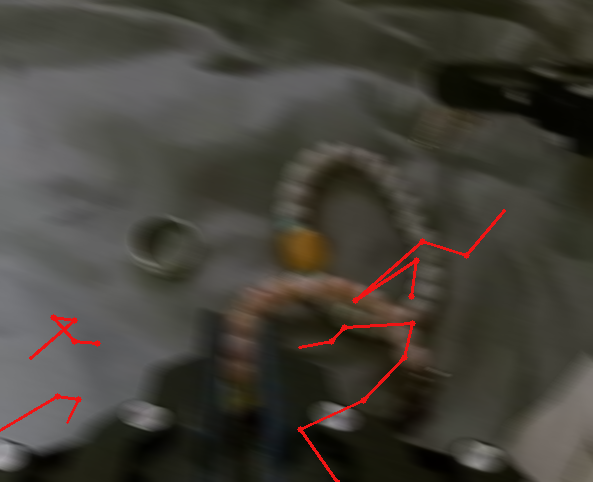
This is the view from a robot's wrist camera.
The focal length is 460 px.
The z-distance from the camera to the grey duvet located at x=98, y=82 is 16.2 cm.
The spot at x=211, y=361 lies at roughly 10.2 cm from the camera.
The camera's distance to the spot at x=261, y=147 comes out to 16.8 cm.
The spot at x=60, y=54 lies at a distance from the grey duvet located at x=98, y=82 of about 2.5 cm.
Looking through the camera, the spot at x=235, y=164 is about 16.3 cm away.
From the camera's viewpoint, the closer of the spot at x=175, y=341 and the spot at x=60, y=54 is the spot at x=175, y=341.
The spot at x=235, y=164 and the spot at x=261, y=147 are 1.2 cm apart.
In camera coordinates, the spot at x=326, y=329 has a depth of 14.7 cm.
